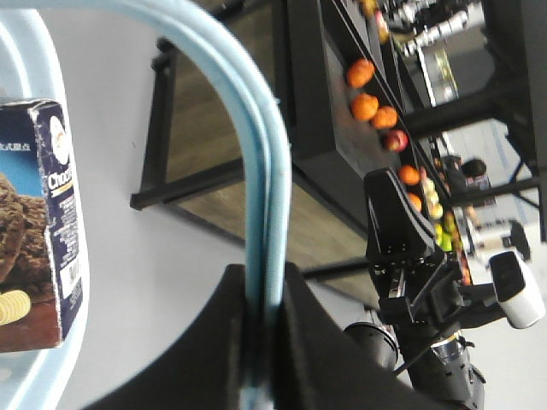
Question: closest to cam between the surface at (265, 370) and the surface at (100, 43)?
A. the surface at (100, 43)
B. the surface at (265, 370)
Answer: B. the surface at (265, 370)

Question: Depth estimate for the surface at (275, 202), please.
A. 22.2 cm
B. 14.4 cm
C. 9.4 cm
Answer: C. 9.4 cm

Question: What's the camera's distance to the surface at (74, 220)?
A. 41.7 cm
B. 23.5 cm
Answer: B. 23.5 cm

Question: For the surface at (290, 32) and the surface at (273, 330), which is farther from the camera?
A. the surface at (273, 330)
B. the surface at (290, 32)
Answer: B. the surface at (290, 32)

Question: Let me know the depth of the surface at (171, 32).
A. 2.0 cm
B. 8.4 cm
C. 4.1 cm
Answer: B. 8.4 cm

Question: How much is the distance from the surface at (290, 32) to the surface at (275, 202)?
A. 328.5 cm
B. 136.9 cm
C. 212.0 cm
D. 508.9 cm
Answer: B. 136.9 cm

